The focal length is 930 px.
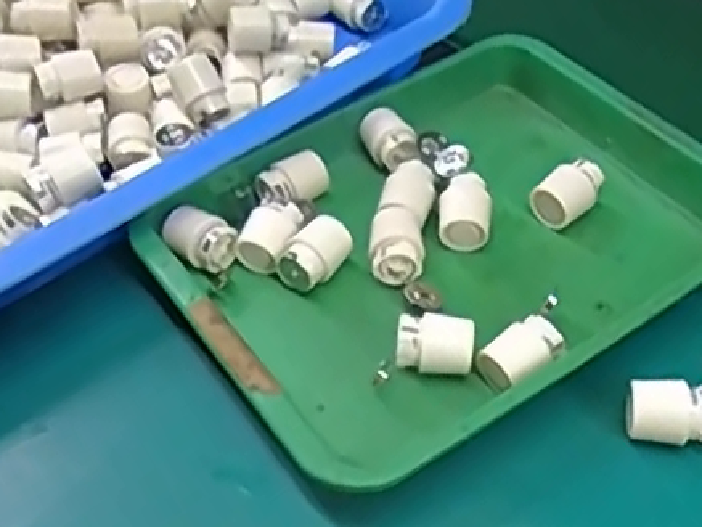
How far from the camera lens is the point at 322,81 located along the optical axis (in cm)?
40.3

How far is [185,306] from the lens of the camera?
0.344 meters

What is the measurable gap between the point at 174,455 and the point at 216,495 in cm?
2.1

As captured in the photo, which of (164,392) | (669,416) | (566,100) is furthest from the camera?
(566,100)

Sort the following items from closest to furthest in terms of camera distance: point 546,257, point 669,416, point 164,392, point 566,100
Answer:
point 669,416, point 164,392, point 546,257, point 566,100

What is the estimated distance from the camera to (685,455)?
0.314m

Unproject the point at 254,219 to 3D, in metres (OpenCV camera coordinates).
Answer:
(-0.039, -0.018, 0.375)

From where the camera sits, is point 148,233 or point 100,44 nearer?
point 148,233

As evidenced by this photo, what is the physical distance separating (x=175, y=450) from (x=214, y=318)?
4.8cm

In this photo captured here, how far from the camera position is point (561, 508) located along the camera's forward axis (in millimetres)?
299

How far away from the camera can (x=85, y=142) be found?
15.98 inches

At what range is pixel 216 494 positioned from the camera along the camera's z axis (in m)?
0.321

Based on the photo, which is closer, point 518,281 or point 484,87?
point 518,281

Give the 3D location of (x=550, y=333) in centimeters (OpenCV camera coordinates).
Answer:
(7.1, 2.5, 32.9)

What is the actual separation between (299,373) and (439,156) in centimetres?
11.2

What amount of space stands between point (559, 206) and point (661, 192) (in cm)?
5.2

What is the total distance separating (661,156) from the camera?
0.393 metres

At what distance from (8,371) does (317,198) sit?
14.1cm

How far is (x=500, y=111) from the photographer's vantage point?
1.440 feet

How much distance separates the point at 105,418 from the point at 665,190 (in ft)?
0.806

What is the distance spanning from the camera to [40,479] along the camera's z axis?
0.321 m

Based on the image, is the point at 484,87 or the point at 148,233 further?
the point at 484,87

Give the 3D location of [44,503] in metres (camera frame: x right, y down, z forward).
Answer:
(-0.103, 0.080, 0.315)
